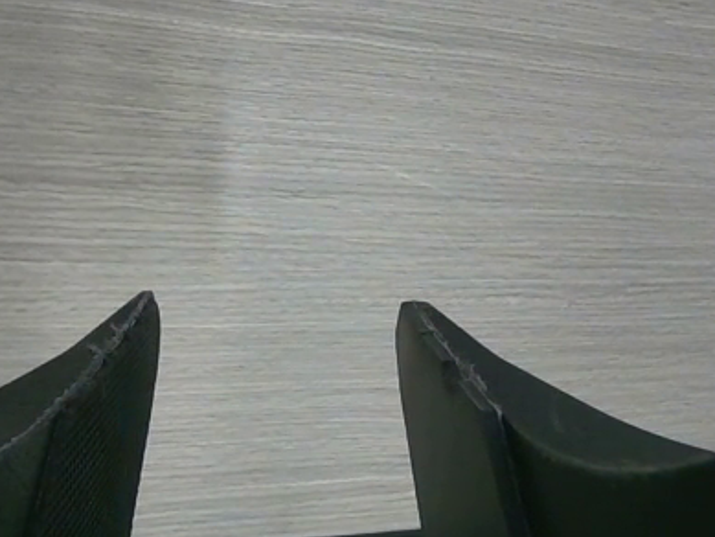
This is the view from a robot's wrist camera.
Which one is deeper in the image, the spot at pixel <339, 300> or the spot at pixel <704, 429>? The spot at pixel <704, 429>
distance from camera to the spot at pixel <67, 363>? Approximately 10.3 centimeters
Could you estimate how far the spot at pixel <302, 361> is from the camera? Approximately 31.2 centimeters
